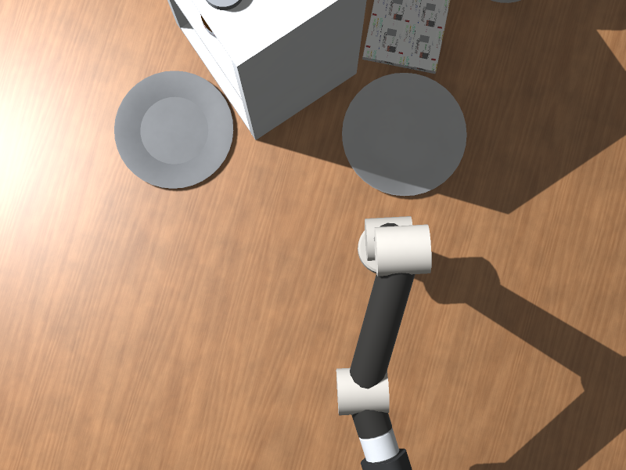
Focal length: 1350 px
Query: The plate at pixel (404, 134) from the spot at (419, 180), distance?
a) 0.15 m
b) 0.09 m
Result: b
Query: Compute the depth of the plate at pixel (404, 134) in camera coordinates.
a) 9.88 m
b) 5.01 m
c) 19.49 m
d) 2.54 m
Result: d
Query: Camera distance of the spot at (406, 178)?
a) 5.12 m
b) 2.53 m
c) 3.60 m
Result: b
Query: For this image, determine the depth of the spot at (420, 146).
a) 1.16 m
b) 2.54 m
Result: b
